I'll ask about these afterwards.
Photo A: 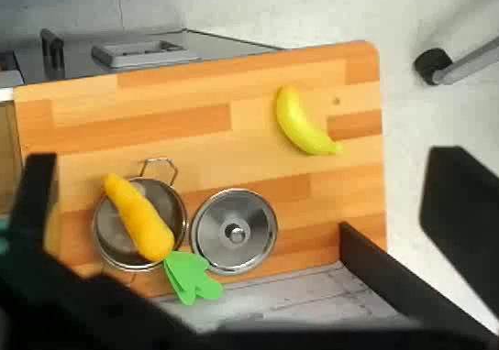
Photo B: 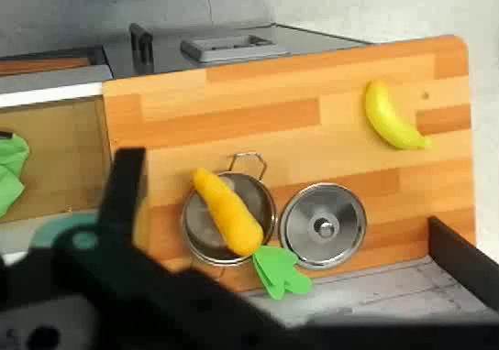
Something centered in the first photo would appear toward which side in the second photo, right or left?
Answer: right
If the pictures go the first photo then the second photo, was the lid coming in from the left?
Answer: yes
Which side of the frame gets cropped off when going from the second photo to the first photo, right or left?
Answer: left
